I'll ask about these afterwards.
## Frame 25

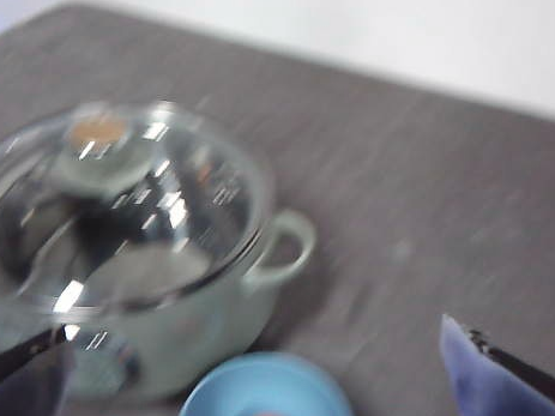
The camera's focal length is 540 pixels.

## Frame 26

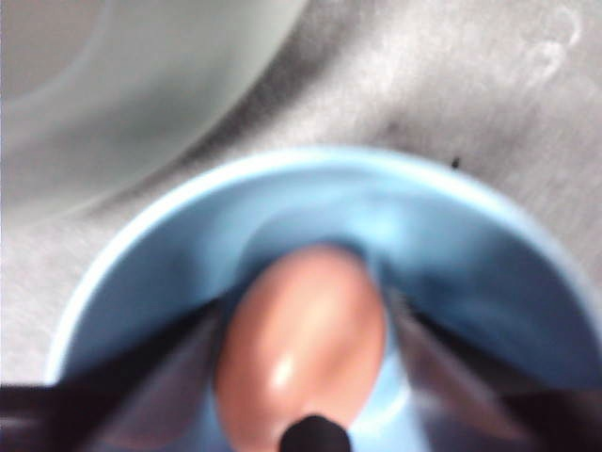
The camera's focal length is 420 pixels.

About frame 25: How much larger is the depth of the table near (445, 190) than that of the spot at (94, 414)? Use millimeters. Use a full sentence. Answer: Along the depth axis, the table near (445, 190) lies beyond the spot at (94, 414) by 209 millimetres.
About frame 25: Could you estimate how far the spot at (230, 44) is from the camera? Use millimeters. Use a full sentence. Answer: The picture puts the spot at (230, 44) at a depth of 911 millimetres.
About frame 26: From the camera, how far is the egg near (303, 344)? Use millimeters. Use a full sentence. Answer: The z-distance from the camera to the egg near (303, 344) is 109 millimetres.
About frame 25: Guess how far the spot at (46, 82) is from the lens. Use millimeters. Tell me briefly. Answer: The camera depth at the spot at (46, 82) is 809 millimetres.
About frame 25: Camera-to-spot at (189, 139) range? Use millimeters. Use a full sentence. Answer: The spot at (189, 139) appears at a camera distance of 478 millimetres.
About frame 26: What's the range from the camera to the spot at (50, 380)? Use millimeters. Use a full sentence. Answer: From the lens, the spot at (50, 380) is about 92 millimetres away.
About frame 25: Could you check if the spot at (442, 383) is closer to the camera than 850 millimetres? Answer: Yes
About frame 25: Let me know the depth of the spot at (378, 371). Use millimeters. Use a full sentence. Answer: The spot at (378, 371) has a depth from the camera of 463 millimetres.
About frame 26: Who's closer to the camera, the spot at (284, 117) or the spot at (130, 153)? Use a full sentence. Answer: The nearer to the camera, of the spot at (284, 117) and the spot at (130, 153), is the spot at (130, 153).
